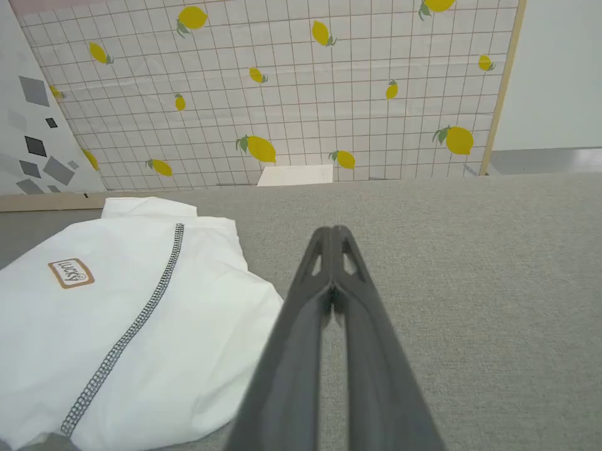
- the spot at pixel 557,133 distance to camera: 97.1cm
- depth at the spot at pixel 127,190: 107.2cm
- distance the spot at pixel 226,398 to the spot at pixel 557,133: 126.6cm
- estimated 3D distance, the spot at pixel 68,379 to the spot at pixel 127,190: 100.3cm
